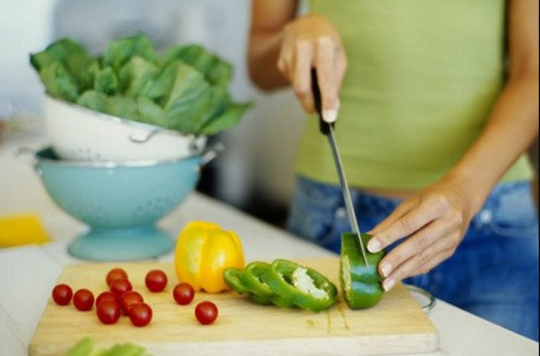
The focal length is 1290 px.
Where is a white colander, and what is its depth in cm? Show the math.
Position in the image: (112, 136)
Endpoints: (46, 124), (201, 151)
Size in the image = sqrt((201 - 46)**2 + (151 - 124)**2) = 157 px
True size ~ 19.2 cm
Distance = focal length * true size / size in the image = 1290 * 19.2 / 157 = 157.8 cm
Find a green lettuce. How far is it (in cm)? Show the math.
Position in the image: (144, 83)
Endpoints: (30, 61), (250, 103)
Size in the image = sqrt((250 - 30)**2 + (103 - 61)**2) = 224 px
True size ~ 27.7 cm
Distance = focal length * true size / size in the image = 1290 * 27.7 / 224 = 159.5 cm
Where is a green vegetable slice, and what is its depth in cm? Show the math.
Position in the image: (301, 285)
Endpoints: (267, 270), (336, 301)
Size in the image = sqrt((336 - 267)**2 + (301 - 270)**2) = 76 px
True size ~ 8.1 cm
Distance = focal length * true size / size in the image = 1290 * 8.1 / 76 = 137.5 cm
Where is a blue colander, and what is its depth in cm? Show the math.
Position in the image: (118, 202)
Endpoints: (49, 195), (182, 201)
Size in the image = sqrt((182 - 49)**2 + (201 - 195)**2) = 133 px
True size ~ 16.7 cm
Distance = focal length * true size / size in the image = 1290 * 16.7 / 133 = 162.0 cm
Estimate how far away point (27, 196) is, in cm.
201.4
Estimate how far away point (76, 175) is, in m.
1.57
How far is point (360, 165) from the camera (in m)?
1.75
